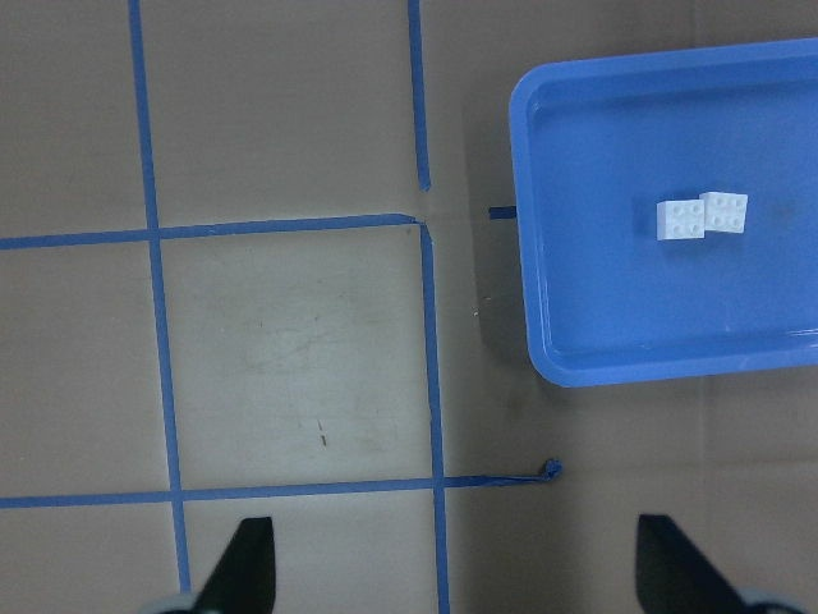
State the distance between the gripper fingertips and the white block at [680, 218]. Answer in meters. Just the number. Answer: 0.418
